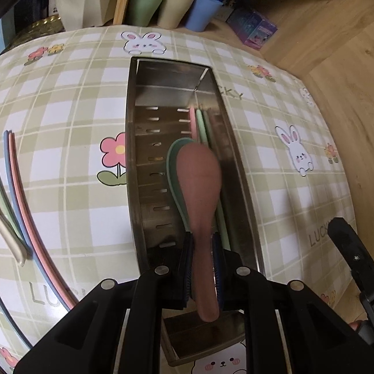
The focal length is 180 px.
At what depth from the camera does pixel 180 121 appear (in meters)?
0.188

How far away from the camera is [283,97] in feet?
0.984

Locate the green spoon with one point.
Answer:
(174, 176)

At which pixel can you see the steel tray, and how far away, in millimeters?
[132,178], 113 millimeters

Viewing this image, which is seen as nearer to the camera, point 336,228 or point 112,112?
point 336,228

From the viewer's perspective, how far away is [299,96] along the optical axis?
0.341 meters

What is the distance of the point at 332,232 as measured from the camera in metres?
0.099

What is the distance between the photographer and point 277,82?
31.6 centimetres

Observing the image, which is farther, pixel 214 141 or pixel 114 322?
pixel 214 141

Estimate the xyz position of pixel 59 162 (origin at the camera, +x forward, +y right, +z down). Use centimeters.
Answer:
(13.4, -12.1, -2.3)

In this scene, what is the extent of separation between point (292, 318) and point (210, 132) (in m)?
0.178

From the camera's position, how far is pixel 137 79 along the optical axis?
0.176 meters

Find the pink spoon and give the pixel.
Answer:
(199, 184)

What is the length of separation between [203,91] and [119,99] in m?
0.099

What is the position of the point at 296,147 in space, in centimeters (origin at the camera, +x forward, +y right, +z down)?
(25.5, 18.6, -6.9)

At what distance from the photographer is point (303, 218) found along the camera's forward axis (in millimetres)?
213

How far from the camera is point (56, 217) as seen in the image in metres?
0.121

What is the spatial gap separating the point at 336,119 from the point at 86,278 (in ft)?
1.955

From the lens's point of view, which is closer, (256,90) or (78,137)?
(78,137)

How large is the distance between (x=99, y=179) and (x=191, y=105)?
136 mm
